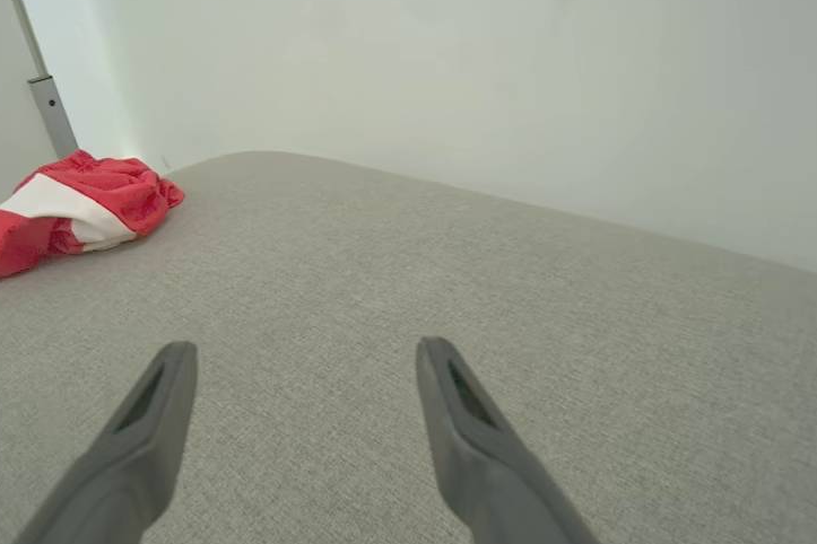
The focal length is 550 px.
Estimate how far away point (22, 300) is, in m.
0.39
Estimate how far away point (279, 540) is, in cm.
20.8
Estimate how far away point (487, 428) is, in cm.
8.6
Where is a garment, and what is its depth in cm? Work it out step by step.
Location: (88, 204)
Opposite edges: (38, 169), (61, 254)
Apparent span = sqrt((61 - 38)**2 + (254 - 169)**2) = 88 px
Real span ~ 6.3 cm
Distance from the camera = focal length * real span / apparent span = 550 * 6.3 / 88 = 39.4 cm
